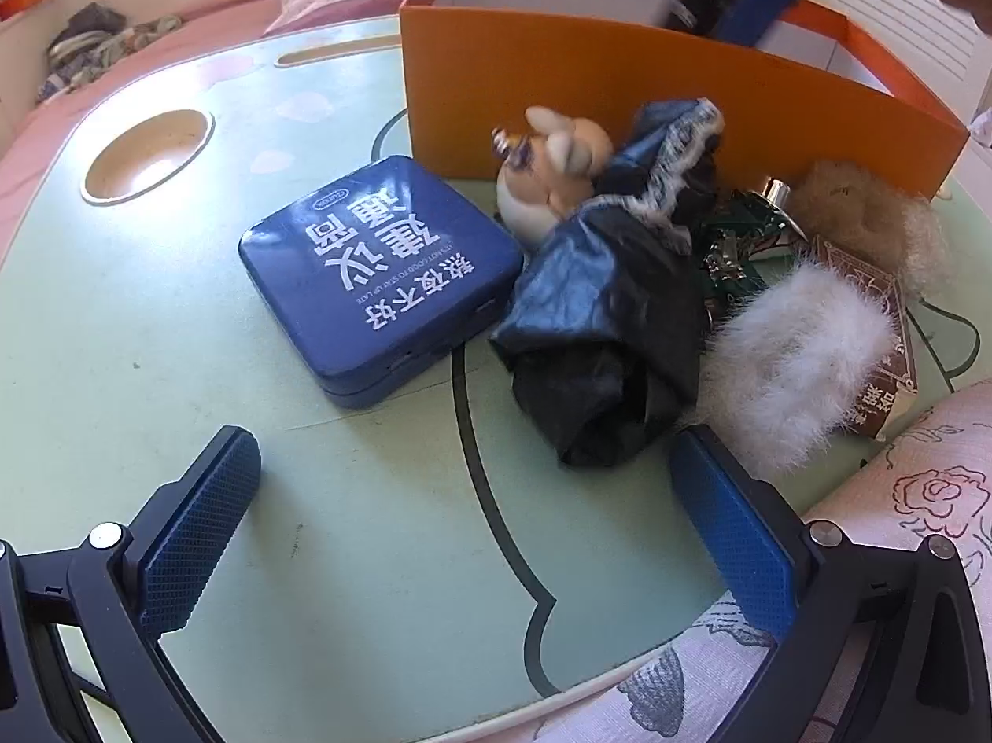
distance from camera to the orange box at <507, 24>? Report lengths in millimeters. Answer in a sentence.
The z-distance from the camera to the orange box at <507, 24> is 120 mm.

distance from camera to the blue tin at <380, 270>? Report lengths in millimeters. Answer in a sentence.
The z-distance from the camera to the blue tin at <380, 270> is 112 mm.

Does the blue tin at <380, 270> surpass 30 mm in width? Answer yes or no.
Yes

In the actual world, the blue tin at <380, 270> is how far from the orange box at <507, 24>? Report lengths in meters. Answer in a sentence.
The straight-line distance between the blue tin at <380, 270> and the orange box at <507, 24> is 0.076 m.

